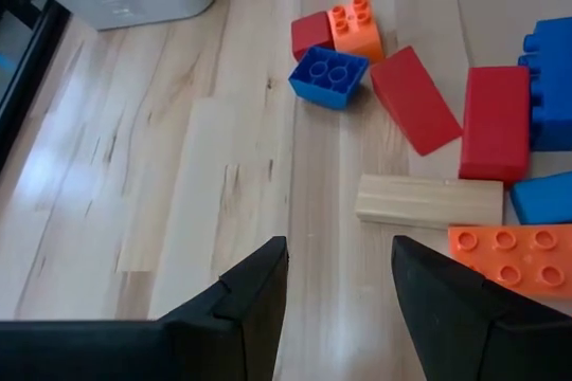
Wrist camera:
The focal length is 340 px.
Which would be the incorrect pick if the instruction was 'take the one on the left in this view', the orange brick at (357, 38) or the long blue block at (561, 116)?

the long blue block

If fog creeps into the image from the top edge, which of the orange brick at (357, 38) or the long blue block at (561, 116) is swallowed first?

the orange brick

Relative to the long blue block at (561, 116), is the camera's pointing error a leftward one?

yes

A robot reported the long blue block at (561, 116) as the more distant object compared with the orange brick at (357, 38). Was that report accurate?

no

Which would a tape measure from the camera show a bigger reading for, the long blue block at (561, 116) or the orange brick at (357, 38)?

the orange brick

